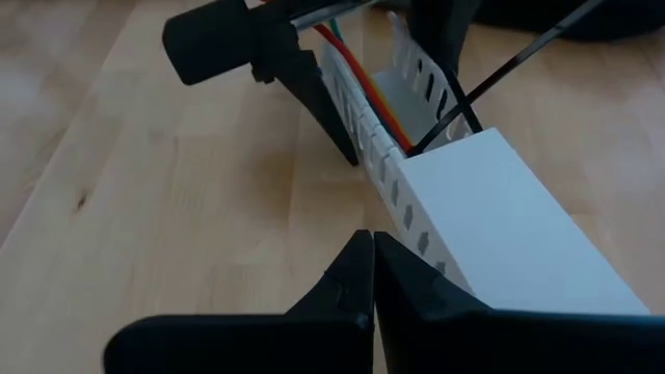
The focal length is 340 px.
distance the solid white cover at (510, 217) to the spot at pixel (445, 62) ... 106 mm.
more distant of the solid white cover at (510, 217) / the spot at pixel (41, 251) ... The spot at pixel (41, 251).
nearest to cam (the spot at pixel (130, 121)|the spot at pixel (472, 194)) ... The spot at pixel (472, 194).
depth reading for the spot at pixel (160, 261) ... 186 mm.
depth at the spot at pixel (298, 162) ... 216 mm.
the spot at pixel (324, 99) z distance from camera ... 183 mm.
